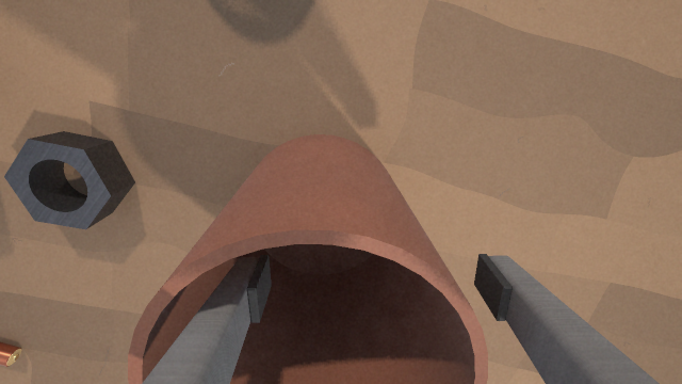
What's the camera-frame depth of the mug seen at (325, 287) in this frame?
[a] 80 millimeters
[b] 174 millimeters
b
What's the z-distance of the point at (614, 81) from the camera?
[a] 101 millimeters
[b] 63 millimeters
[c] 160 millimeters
c
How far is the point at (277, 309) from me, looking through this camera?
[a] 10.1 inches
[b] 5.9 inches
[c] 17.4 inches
b
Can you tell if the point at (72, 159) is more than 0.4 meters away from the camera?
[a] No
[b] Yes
a
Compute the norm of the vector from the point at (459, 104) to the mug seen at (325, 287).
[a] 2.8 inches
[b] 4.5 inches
b
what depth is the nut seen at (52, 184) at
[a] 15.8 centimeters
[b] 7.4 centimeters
a
